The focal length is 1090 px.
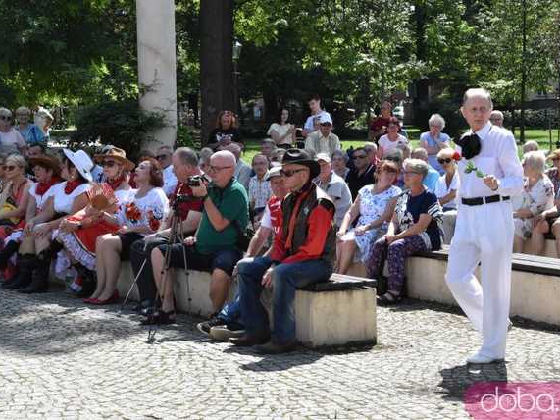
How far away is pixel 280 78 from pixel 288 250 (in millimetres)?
42601

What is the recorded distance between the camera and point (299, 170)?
28.4ft

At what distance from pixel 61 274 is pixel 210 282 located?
116 inches

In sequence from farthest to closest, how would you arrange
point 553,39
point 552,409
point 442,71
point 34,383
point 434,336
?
point 442,71, point 553,39, point 434,336, point 34,383, point 552,409

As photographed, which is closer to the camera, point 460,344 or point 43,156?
point 460,344

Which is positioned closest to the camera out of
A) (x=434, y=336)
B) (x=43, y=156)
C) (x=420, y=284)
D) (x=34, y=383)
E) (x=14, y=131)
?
(x=34, y=383)

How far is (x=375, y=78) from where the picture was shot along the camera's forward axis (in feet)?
135

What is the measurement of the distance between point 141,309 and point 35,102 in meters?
14.9

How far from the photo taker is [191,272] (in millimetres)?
10286

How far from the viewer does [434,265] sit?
10.6 metres

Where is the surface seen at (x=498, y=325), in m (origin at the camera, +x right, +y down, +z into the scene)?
(1.54, 0.81, 7.66)

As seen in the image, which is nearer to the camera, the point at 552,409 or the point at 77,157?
the point at 552,409

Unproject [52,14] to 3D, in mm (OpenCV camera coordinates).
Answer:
(-3988, -3429, 19086)

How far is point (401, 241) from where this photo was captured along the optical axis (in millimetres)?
10813

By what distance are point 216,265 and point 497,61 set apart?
30153mm

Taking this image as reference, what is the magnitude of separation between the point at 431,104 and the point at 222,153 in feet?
118

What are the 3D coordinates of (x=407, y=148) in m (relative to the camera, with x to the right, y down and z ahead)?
(1.70, -0.82, 14.51)

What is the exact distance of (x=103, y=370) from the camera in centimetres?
785

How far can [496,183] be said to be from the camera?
292 inches

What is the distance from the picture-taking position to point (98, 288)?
37.3 feet

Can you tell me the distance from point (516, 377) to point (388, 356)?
1206mm

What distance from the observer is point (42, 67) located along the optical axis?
1945 cm

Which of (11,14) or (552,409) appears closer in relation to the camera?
(552,409)
